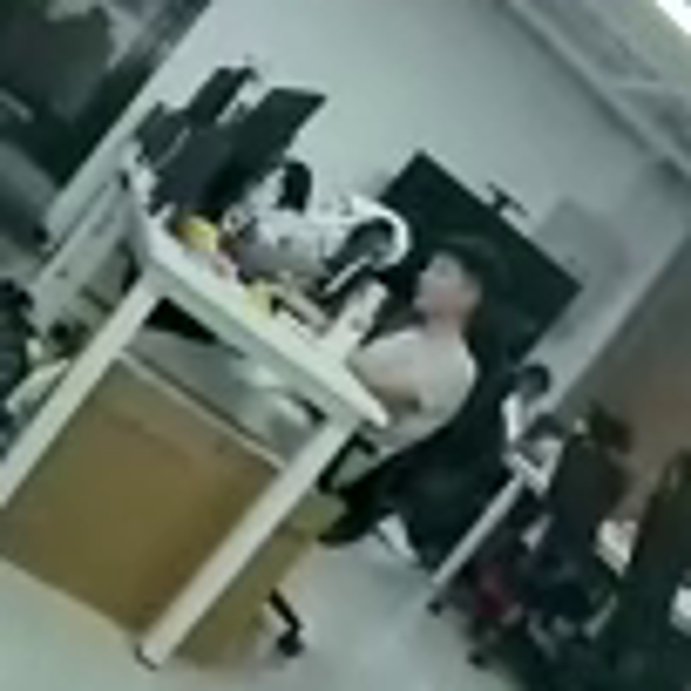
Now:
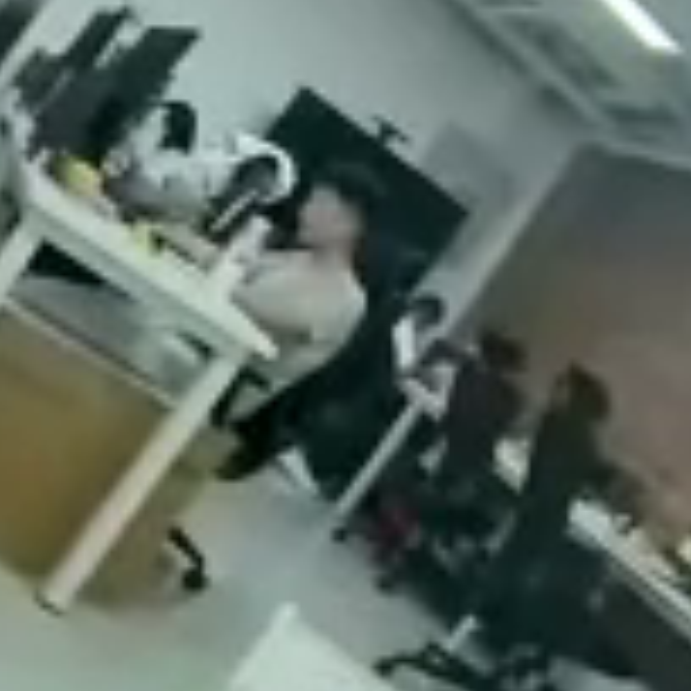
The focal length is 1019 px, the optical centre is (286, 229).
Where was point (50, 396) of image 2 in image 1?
[161, 450]
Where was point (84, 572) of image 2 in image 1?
[183, 628]
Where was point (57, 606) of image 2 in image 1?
[154, 660]
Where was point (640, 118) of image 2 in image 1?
out of view
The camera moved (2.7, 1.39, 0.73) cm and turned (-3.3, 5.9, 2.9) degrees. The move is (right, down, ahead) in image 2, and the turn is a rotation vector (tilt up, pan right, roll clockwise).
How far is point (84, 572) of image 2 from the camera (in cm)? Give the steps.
Same point in image 1: (183, 628)
Lens distortion: too large to triangulate
Depth by eye ≈ 208.1 cm
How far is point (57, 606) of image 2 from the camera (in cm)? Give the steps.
Same point in image 1: (154, 660)
Lens distortion: too large to triangulate
Depth by eye ≈ 208.3 cm
